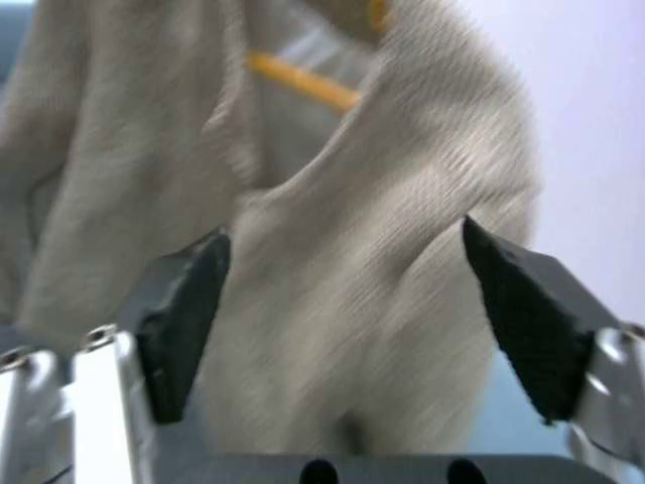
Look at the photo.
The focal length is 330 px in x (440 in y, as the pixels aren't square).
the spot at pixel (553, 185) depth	0.584 metres
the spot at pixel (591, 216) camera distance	0.554 metres
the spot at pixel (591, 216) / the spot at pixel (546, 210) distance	0.064 metres
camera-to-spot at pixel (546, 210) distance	0.589 metres
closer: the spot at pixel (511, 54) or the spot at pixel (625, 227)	the spot at pixel (625, 227)
